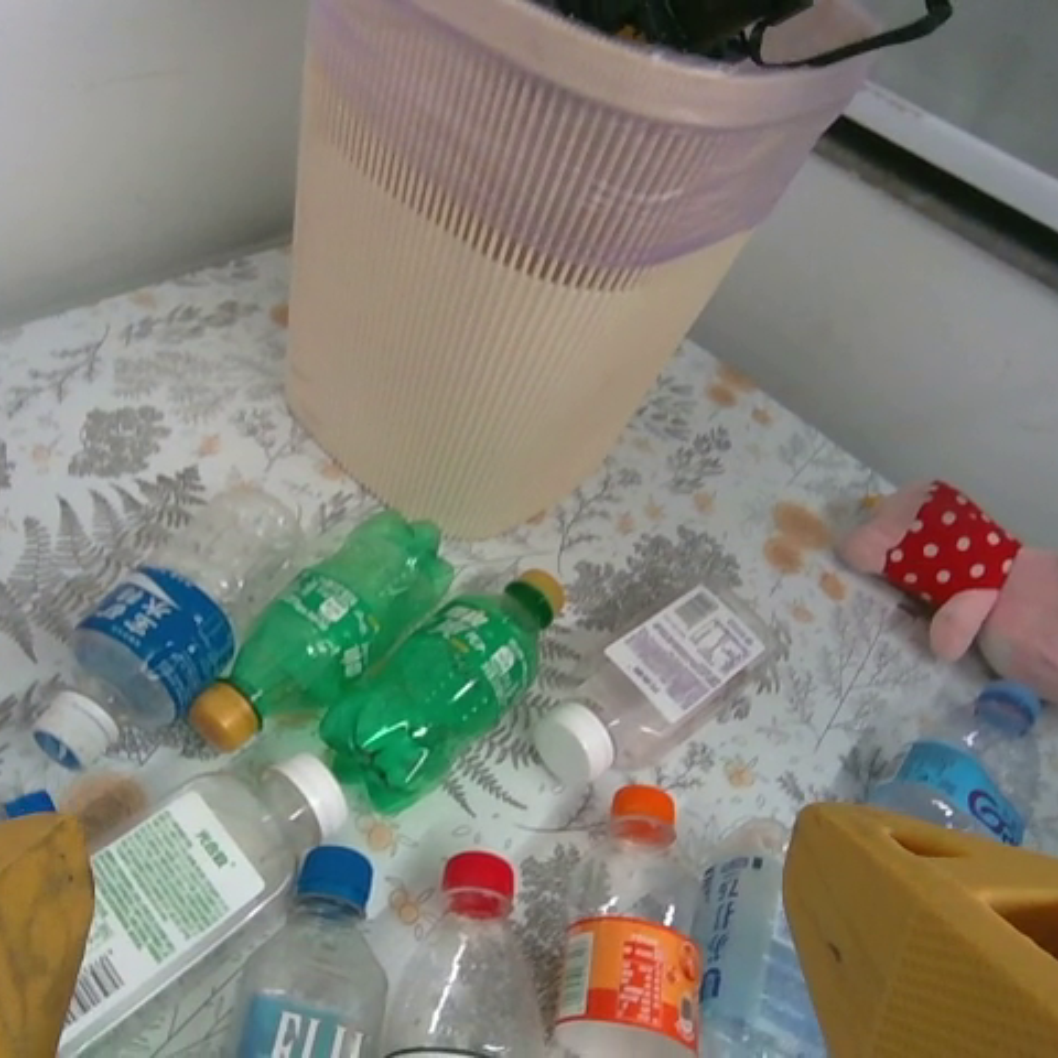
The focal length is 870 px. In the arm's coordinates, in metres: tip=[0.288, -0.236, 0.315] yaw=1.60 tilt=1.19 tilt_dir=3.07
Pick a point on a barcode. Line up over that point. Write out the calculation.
Barcode: at (100, 981)
Going straight down, the gripper lands: below the picture
Gap right in the picture ≈ -0.064 m
Gap up in the picture ≈ 0.050 m
Picture right, in the arm's axes = (cos(yaw), sin(yaw)) = (cos(1.60), sin(1.60)) = (-0.029, 1.000)
Picture up, in the arm's axes = (-sin(yaw), cos(yaw)) = (-1.000, -0.029)
Move = gap right · picture right + gap up · picture up = -0.064 · (-0.029, 1.000) + 0.050 · (-1.000, -0.029) = (-0.048, -0.065) m
Target = tip + move = (0.288, -0.236) + (-0.048, -0.065) = (0.240, -0.301) m
Distance to move = √((-0.048)² + (-0.065)²) = 0.081 m
Already lined up (within 0.02 m)? 0.081 ≥ 0.02, so no
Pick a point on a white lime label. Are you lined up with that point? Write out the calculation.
White lime label: at (173, 880)
Going straight down, the gripper lands: below the picture
Gap right in the picture ≈ -0.044 m
Gap up in the picture ≈ 0.087 m
Picture right, in the arm's axes = (cos(yaw), sin(yaw)) = (cos(1.60), sin(1.60)) = (-0.029, 1.000)
Picture up, in the arm's axes = (-sin(yaw), cos(yaw)) = (-1.000, -0.029)
Move = gap right · picture right + gap up · picture up = -0.044 · (-0.029, 1.000) + 0.087 · (-1.000, -0.029) = (-0.086, -0.047) m
Target = tip + move = (0.288, -0.236) + (-0.086, -0.047) = (0.202, -0.283) m
Distance to move = √((-0.086)² + (-0.047)²) = 0.098 m
Lined up (within 0.02 m)? 0.098 ≥ 0.02, so no
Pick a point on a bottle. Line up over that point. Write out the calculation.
Bottle: at (349, 607)
Going straight down, the gripper lands: below the picture
Gap right in the picture ≈ 0.016 m
Gap up in the picture ≈ 0.217 m
Picture right, in the arm's axes = (cos(yaw), sin(yaw)) = (cos(1.60), sin(1.60)) = (-0.029, 1.000)
Picture up, in the arm's axes = (-sin(yaw), cos(yaw)) = (-1.000, -0.029)
Move = gap right · picture right + gap up · picture up = 0.016 · (-0.029, 1.000) + 0.217 · (-1.000, -0.029) = (-0.217, 0.010) m
Target = tip + move = (0.288, -0.236) + (-0.217, 0.010) = (0.071, -0.226) m
Distance to move = √((-0.217)² + 0.010²) = 0.217 m
Already lined up (within 0.02 m)? 0.217 ≥ 0.02, so no
